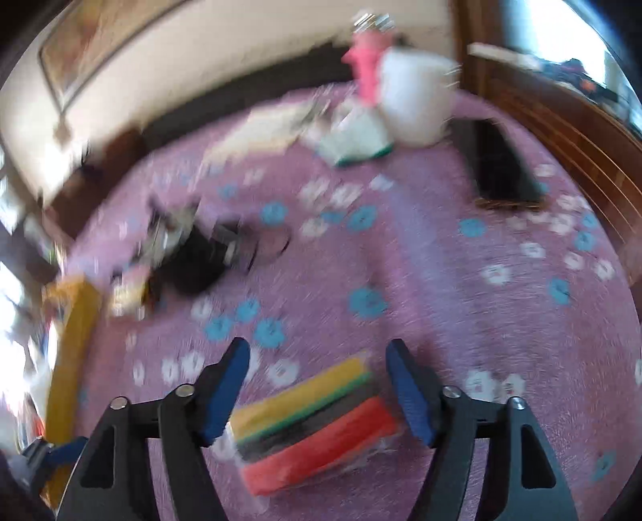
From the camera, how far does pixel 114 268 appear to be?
0.250 meters

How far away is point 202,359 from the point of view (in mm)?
152

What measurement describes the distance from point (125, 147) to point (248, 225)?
1.773m

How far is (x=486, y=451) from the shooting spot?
3.13 inches

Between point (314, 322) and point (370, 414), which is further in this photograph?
point (314, 322)

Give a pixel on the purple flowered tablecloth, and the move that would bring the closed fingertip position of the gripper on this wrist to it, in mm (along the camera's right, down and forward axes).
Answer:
(462, 281), offset (92, -34, 11)

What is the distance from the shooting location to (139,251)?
0.523 ft

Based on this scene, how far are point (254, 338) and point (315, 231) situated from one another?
0.095m

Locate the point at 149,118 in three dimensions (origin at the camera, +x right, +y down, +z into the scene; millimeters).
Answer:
(-1135, -1070, 1109)

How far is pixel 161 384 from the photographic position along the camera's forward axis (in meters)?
0.146

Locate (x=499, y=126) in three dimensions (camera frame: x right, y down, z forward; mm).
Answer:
(221, -183, 195)

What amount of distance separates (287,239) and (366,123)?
15.1cm

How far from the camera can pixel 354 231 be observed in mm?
183

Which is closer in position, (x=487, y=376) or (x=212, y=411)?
(x=212, y=411)

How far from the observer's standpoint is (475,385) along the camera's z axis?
10.3 cm

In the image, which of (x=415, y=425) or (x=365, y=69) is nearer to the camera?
(x=415, y=425)

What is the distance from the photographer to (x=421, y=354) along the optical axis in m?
0.122

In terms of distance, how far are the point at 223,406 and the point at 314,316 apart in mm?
85
